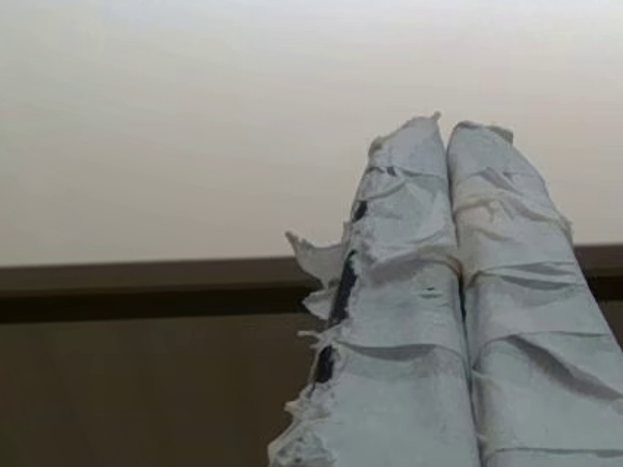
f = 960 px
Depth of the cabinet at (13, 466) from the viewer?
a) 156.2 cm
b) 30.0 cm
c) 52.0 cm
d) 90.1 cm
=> c) 52.0 cm
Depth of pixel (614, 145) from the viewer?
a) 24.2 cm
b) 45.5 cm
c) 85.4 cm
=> b) 45.5 cm
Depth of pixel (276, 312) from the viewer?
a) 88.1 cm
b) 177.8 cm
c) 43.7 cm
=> c) 43.7 cm
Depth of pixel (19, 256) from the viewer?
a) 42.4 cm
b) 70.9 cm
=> a) 42.4 cm
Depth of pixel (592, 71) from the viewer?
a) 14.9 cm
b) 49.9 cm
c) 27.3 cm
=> b) 49.9 cm
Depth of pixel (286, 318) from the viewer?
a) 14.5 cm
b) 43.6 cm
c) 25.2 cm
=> b) 43.6 cm
